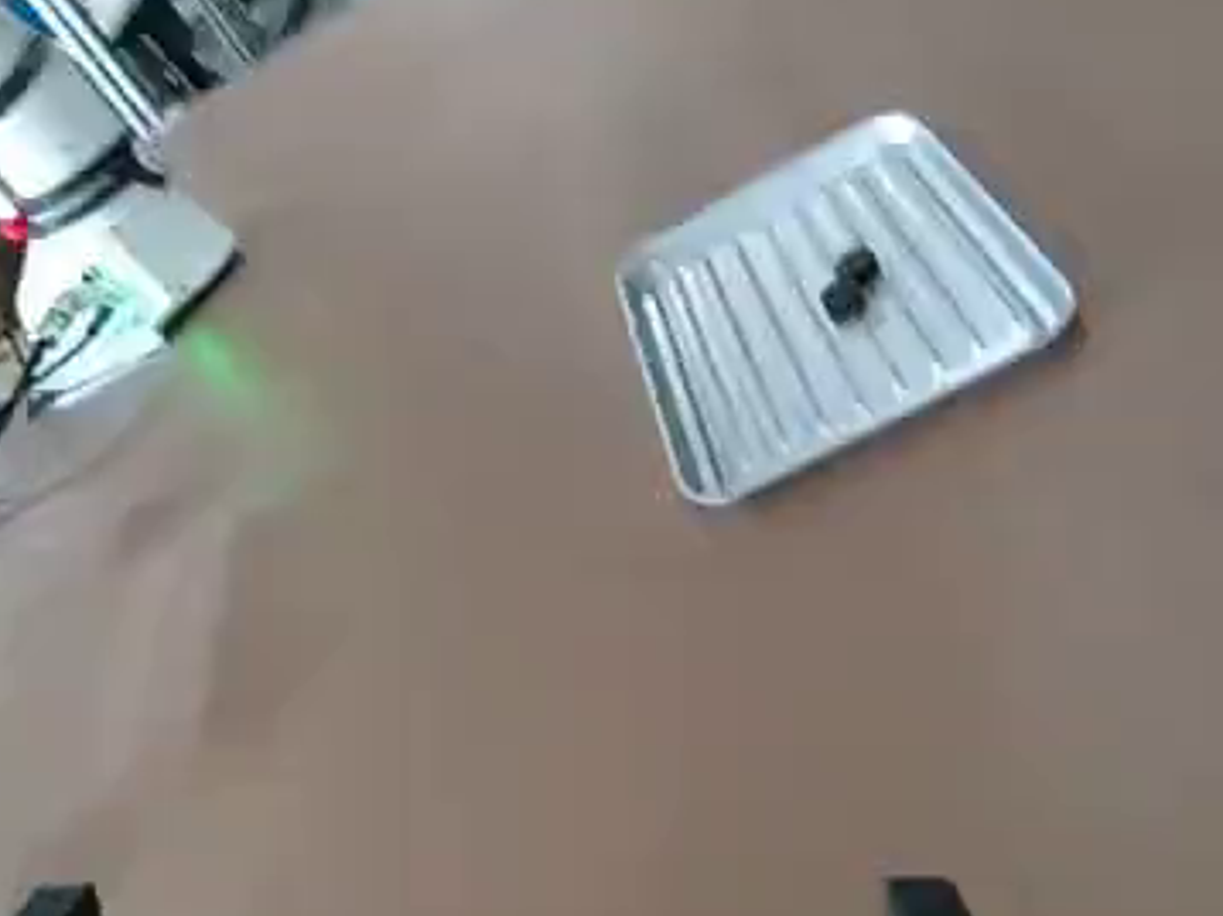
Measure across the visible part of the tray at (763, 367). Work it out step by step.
Physical size: about 20.0 cm
Opposite edges: (648, 389), (1005, 210)
Size in the image = sqrt((1005 - 648)^2 + (389 - 210)^2) = 399 px
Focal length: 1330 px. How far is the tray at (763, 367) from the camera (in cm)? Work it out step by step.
Distance = focal length * physical size / size in the image = 1330 * 20.0 / 399 = 66.7 cm
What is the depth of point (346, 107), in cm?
138.9
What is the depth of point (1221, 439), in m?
0.500
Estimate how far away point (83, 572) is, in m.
0.905
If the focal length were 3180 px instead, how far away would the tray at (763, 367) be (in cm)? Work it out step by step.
Distance = focal length * physical size / size in the image = 3180 * 20.0 / 399 = 159.4 cm
